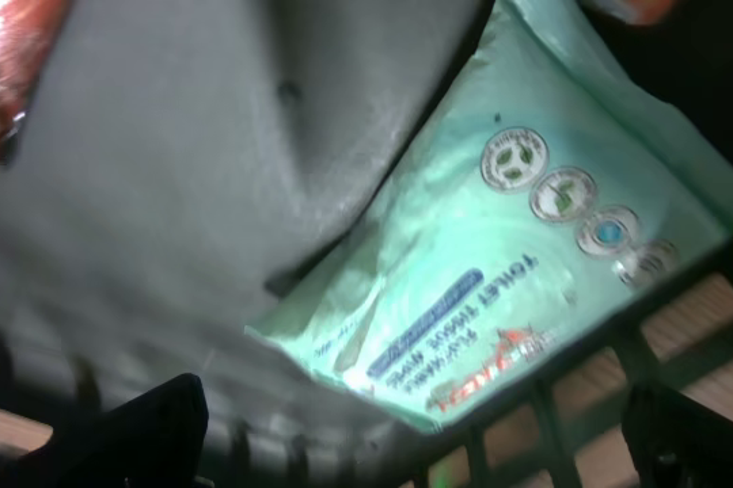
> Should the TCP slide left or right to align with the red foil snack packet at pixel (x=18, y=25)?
Left
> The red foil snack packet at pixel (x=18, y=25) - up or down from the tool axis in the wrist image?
Up
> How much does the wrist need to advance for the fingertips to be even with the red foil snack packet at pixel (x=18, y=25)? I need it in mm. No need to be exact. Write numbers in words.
Thirty-four millimetres
